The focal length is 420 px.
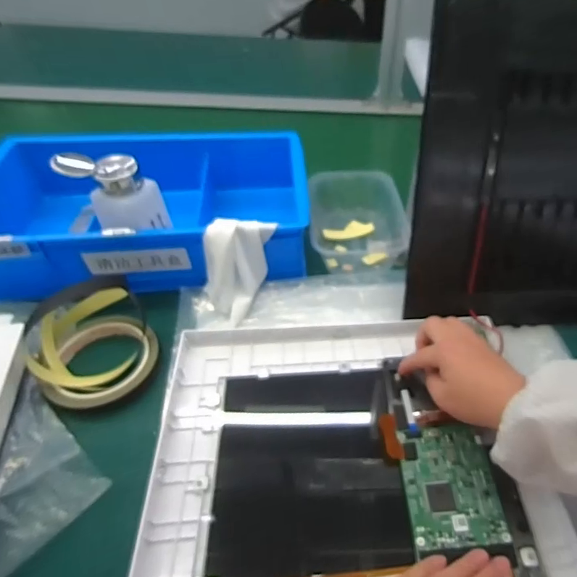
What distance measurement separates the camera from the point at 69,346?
0.454 metres

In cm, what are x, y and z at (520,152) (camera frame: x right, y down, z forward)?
(20.8, -12.2, 35.0)

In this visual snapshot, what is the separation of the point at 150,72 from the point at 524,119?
1.393 m

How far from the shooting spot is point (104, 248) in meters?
0.470

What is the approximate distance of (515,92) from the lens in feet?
1.075

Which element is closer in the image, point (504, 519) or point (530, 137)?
point (504, 519)

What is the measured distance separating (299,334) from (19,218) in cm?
40.5

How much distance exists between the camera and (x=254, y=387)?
1033mm

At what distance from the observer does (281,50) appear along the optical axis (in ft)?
5.290

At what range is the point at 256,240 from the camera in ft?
1.453

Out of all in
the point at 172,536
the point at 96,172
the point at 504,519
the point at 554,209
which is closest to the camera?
the point at 504,519

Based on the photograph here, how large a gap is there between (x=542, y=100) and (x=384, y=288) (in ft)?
0.774

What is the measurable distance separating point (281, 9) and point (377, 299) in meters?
1.874

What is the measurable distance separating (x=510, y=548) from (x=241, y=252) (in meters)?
0.342

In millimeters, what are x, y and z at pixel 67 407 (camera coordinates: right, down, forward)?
(-189, 104, 407)

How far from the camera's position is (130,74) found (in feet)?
4.678

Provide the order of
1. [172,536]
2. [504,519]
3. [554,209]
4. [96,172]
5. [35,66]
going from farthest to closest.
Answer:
[35,66] > [96,172] > [554,209] > [172,536] > [504,519]

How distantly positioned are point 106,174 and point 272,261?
17.7 cm

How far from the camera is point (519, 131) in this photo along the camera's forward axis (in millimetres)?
342

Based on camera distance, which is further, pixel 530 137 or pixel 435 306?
pixel 435 306

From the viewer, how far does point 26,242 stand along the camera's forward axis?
0.453 meters

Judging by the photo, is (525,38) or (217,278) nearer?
(525,38)

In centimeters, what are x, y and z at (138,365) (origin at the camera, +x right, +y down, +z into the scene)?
(-13.9, 7.3, 43.1)
